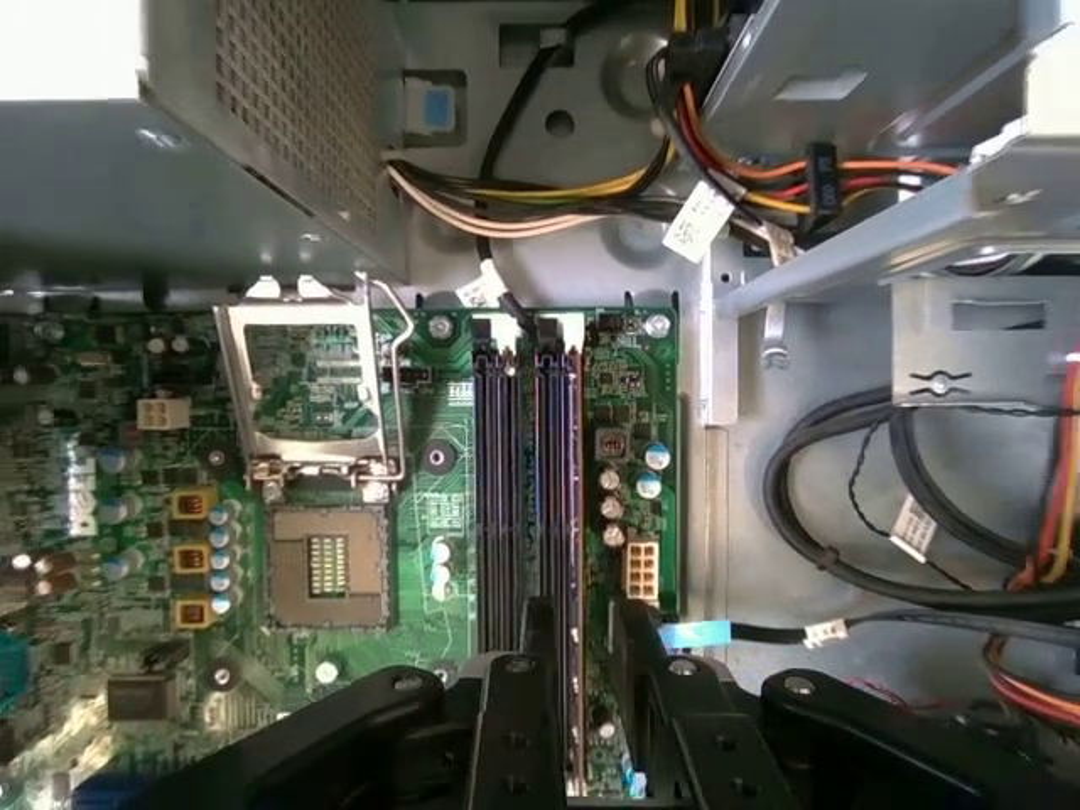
how wide would u say the open processor socket is
Answer in inches. Just the number.
1.6
What is the distance between the camera and the green motherboard? Answer in inches. Just the number.
8.8
distance camera the ram
Answer in inches. Just the number.
7.8
Guess how far the open processor socket is from the lens. Answer in inches. Just the number.
8.8
